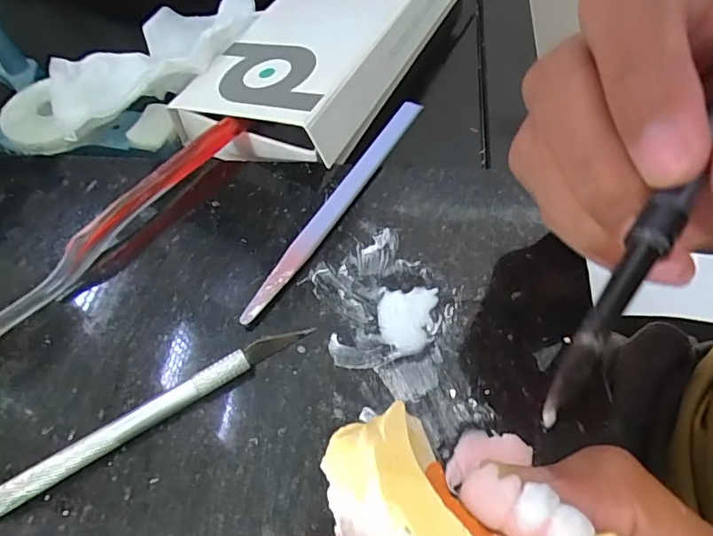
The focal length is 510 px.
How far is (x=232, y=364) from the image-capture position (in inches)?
7.00

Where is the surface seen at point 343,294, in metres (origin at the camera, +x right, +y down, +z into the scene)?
(-0.005, 0.010, 0.198)

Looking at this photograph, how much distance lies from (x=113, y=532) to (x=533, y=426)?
137 millimetres

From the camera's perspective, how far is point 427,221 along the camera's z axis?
21.6cm

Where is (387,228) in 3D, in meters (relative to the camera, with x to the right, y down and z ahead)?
(0.013, -0.017, 0.214)

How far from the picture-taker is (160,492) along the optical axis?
162 millimetres

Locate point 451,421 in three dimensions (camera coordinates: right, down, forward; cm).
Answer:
(3.2, 5.1, 16.8)

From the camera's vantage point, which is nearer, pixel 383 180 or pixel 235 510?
pixel 235 510

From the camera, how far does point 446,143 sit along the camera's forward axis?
37.5cm

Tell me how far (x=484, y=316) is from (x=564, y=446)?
0.051m

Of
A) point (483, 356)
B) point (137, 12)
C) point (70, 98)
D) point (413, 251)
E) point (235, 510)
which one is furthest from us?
point (137, 12)

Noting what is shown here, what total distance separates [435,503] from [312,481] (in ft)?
0.271

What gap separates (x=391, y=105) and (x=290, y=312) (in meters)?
0.163

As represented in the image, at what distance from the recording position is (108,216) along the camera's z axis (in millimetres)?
213

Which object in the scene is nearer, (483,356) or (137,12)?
(483,356)

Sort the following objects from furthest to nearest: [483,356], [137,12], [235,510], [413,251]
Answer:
[137,12] → [413,251] → [483,356] → [235,510]

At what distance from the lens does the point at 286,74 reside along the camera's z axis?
250 millimetres

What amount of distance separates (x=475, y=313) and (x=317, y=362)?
0.062 m

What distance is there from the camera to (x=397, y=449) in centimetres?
9.4

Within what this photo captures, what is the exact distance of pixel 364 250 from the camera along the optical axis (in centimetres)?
20.9

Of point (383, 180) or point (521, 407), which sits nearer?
point (521, 407)

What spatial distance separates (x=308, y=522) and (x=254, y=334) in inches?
2.71

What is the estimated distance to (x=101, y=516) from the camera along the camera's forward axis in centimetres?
15.9
